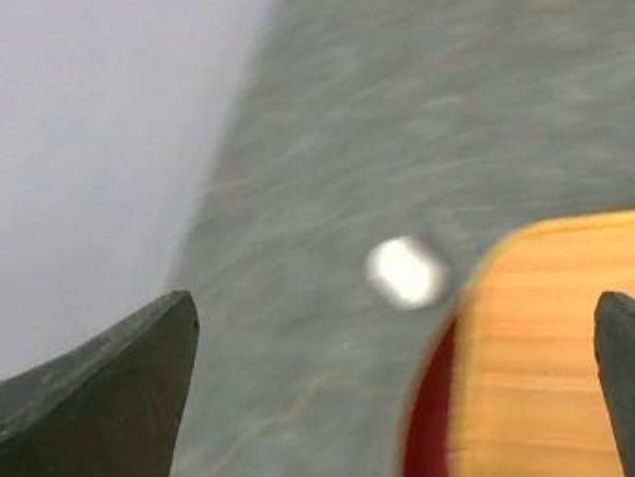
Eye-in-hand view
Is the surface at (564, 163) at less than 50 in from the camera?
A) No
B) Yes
B
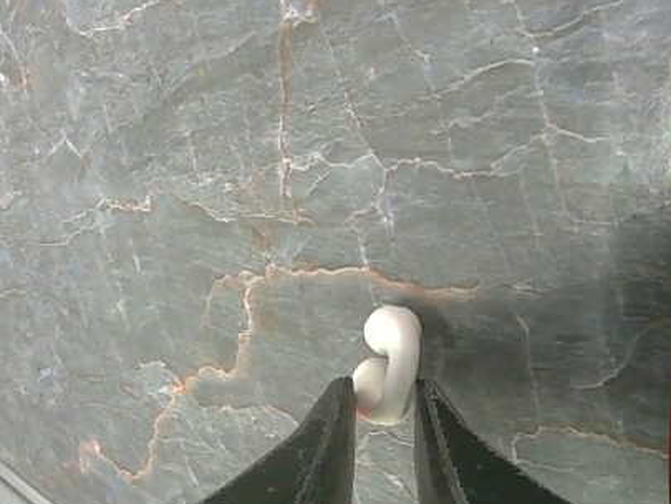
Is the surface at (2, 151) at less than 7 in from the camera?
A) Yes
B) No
B
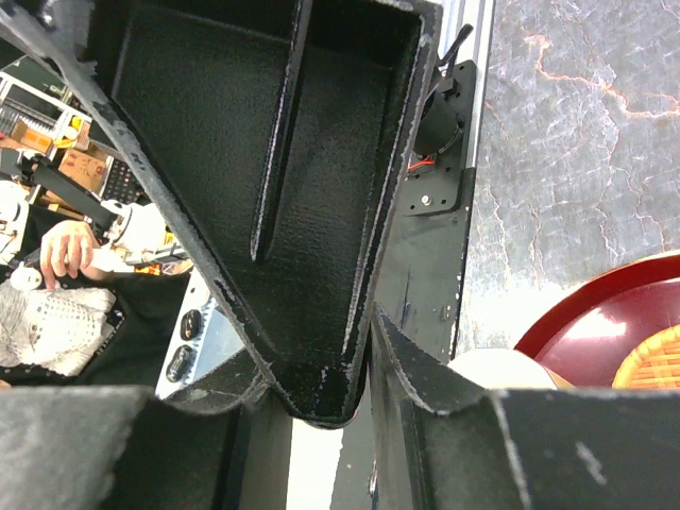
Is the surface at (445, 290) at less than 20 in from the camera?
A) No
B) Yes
B
